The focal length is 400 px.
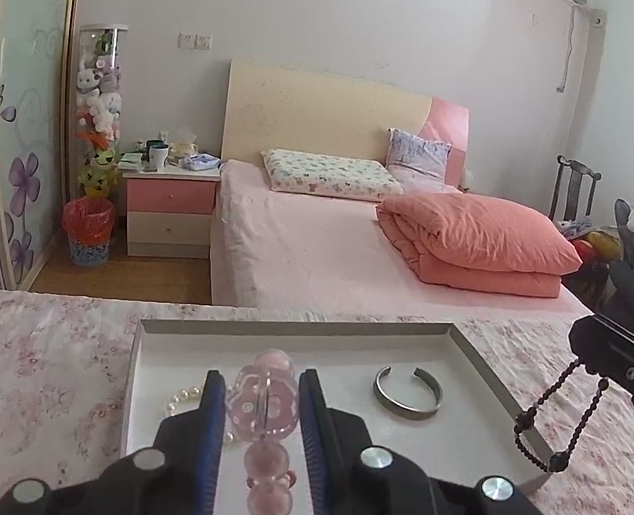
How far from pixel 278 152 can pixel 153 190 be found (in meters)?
0.662

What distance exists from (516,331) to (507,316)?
78.8 cm

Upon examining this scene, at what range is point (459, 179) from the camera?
2.431 m

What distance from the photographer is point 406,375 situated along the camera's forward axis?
1.243ft

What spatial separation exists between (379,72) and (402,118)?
0.305 meters

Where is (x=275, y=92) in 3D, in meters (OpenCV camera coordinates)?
(-0.202, -0.884, 2.016)

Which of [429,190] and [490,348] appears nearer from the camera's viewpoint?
[490,348]

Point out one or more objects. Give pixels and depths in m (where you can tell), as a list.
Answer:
- tray [488, 375]: 0.365 m
- pink bead bracelet [268, 467]

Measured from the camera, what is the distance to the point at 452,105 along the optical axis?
90.96 inches

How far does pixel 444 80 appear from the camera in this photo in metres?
2.285

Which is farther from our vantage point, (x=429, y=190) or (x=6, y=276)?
(x=429, y=190)

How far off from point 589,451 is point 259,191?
63.74 inches

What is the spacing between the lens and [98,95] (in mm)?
1640

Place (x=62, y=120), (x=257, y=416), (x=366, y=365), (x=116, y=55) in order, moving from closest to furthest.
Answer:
1. (x=257, y=416)
2. (x=366, y=365)
3. (x=116, y=55)
4. (x=62, y=120)

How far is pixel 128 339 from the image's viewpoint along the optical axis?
34.5cm

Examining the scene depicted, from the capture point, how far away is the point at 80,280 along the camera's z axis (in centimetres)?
163.9

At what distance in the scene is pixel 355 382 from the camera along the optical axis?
0.358 m

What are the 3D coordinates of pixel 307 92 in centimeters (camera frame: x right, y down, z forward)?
(-3.0, -89.4, 206.3)
